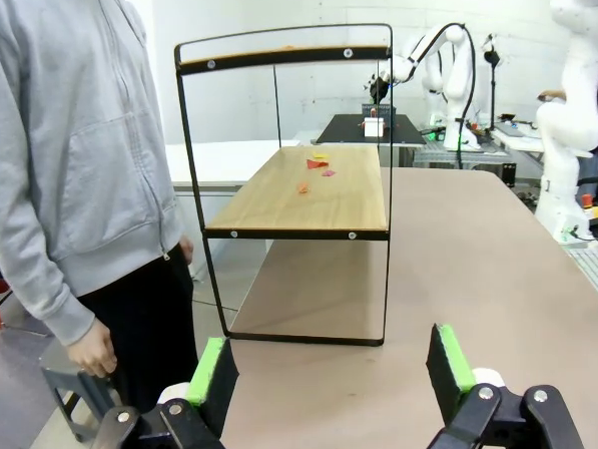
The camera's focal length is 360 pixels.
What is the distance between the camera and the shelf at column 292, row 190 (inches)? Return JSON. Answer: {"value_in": 18.8}
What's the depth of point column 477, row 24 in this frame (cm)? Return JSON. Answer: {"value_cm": 278.2}
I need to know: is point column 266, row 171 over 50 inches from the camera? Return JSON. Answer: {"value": false}
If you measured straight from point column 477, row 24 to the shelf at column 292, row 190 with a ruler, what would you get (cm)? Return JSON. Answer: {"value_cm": 340.9}
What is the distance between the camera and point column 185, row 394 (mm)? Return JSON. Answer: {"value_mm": 104}
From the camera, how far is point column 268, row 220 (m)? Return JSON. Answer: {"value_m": 0.394}
